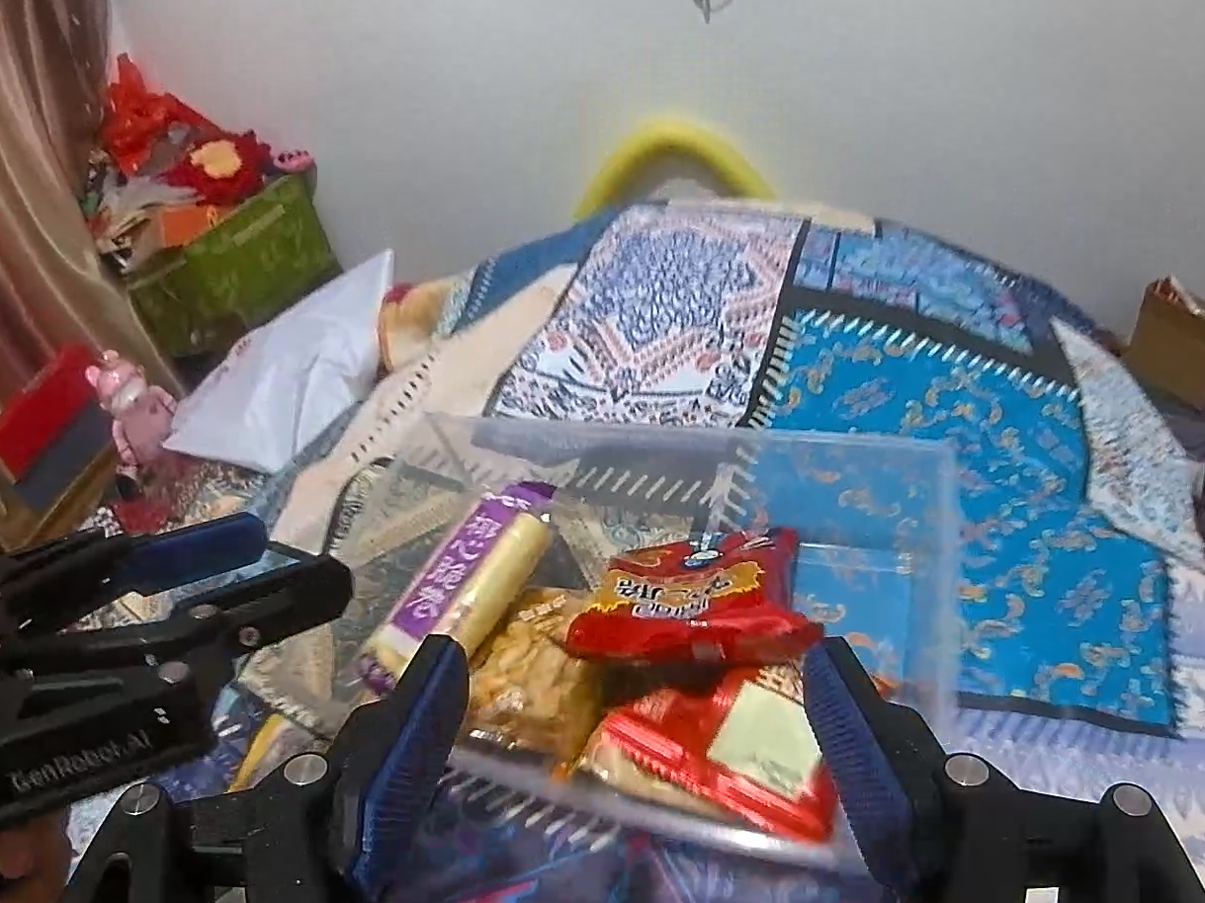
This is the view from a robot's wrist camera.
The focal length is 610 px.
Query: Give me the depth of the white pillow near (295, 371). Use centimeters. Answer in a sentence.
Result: The white pillow near (295, 371) appears at a camera distance of 76.9cm.
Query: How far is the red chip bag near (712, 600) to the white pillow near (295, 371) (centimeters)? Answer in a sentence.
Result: From the red chip bag near (712, 600) to the white pillow near (295, 371) it is 78.9cm.
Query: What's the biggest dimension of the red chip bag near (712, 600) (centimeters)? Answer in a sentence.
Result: Based on the photo, the length of the red chip bag near (712, 600) is estimated at 7.5cm.
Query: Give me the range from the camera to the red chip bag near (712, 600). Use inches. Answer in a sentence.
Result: In this image, the depth of the red chip bag near (712, 600) is roughly 8.1in.
